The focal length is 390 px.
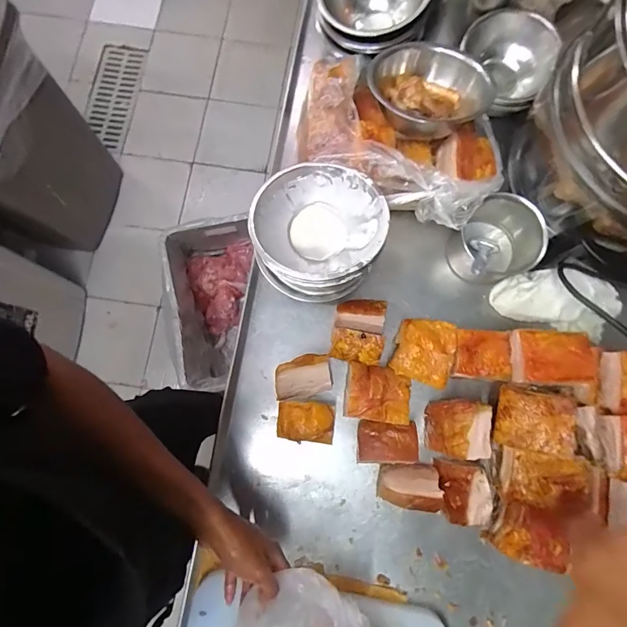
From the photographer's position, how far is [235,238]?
129.7 centimetres

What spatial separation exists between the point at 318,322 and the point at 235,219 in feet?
2.389

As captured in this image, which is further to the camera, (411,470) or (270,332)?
(270,332)

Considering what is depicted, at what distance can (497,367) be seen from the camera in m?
0.544

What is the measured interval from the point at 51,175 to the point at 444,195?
50.99 inches

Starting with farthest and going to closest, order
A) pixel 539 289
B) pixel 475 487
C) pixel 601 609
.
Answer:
pixel 539 289 > pixel 475 487 > pixel 601 609

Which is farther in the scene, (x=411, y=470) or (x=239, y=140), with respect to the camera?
(x=239, y=140)

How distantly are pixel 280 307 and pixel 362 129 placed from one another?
0.938ft

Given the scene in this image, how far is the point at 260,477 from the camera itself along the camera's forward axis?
22.32 inches

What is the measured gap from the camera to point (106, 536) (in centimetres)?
36.9

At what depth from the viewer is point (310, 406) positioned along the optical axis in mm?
537

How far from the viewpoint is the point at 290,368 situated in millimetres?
546

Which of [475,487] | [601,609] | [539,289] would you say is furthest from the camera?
[539,289]

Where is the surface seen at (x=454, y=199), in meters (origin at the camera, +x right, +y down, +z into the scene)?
(0.195, -0.159, 0.535)

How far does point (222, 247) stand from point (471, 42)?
93.2cm

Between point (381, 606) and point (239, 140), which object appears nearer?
point (381, 606)

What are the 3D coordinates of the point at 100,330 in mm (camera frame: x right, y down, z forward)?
(-799, 62, 1450)

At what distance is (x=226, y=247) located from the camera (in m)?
1.342

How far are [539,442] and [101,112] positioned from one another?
6.508ft

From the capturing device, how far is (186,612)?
20.31 inches

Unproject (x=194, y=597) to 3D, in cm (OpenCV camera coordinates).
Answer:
(-15.9, 37.9, 51.6)

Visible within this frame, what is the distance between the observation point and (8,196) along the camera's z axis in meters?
1.080

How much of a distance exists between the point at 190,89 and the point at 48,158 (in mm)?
677
